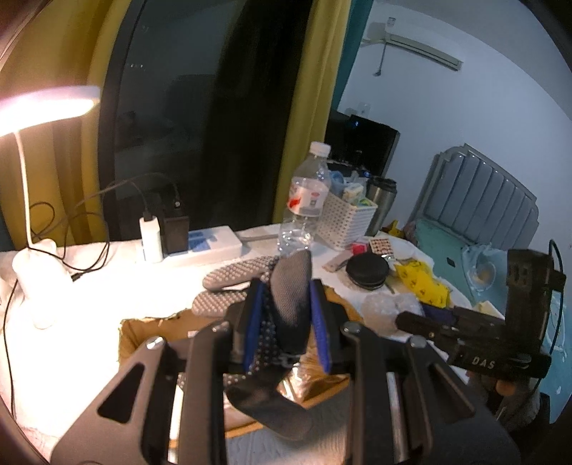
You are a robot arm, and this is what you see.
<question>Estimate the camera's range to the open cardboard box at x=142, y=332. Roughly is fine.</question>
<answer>0.17 m</answer>
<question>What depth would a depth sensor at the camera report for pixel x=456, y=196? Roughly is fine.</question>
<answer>1.59 m</answer>
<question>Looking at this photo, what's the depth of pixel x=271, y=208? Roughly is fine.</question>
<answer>1.11 m</answer>
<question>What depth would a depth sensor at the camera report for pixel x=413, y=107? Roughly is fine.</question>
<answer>1.56 m</answer>
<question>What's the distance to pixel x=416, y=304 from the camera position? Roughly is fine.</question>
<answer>0.18 m</answer>
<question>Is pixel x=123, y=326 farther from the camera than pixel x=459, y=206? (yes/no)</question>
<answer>no</answer>
